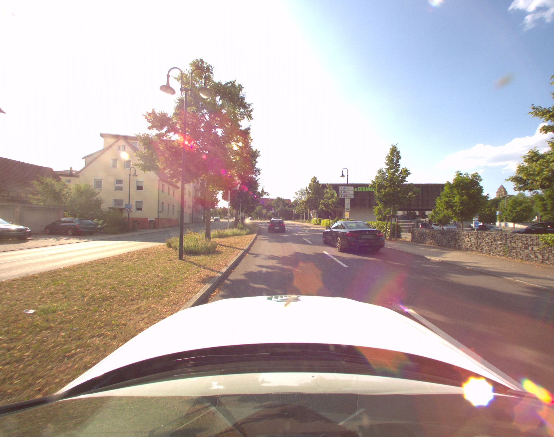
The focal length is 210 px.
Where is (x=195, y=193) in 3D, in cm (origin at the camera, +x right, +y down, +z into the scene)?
(-2305, -630, 5597)

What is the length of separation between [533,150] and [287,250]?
864 cm

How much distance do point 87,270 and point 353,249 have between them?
9.10 metres

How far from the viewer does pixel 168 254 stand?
7.89 meters

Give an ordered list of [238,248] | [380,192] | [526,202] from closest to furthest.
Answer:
[238,248], [380,192], [526,202]

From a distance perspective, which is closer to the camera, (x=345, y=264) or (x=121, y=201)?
(x=345, y=264)

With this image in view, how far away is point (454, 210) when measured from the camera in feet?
57.9

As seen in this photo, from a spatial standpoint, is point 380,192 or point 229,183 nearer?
point 229,183

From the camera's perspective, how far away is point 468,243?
28.6 ft

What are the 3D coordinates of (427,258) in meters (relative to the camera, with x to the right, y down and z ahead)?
(5.35, 1.49, 7.57)

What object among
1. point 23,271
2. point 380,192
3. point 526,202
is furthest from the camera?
point 526,202

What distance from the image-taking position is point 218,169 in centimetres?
956

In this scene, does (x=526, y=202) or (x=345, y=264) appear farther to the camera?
(x=526, y=202)

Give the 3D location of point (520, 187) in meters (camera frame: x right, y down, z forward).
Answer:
(6.87, -0.84, 5.94)

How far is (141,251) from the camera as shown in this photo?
871cm

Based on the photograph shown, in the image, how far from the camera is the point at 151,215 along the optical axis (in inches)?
1124

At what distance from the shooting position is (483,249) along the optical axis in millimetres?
8102

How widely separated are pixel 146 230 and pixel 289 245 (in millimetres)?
20991

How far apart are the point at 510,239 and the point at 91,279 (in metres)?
12.5

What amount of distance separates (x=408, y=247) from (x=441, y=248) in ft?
4.08

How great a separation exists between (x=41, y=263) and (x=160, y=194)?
25111 millimetres

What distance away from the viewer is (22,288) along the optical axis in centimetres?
414

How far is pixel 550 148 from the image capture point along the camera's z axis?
18.0 feet
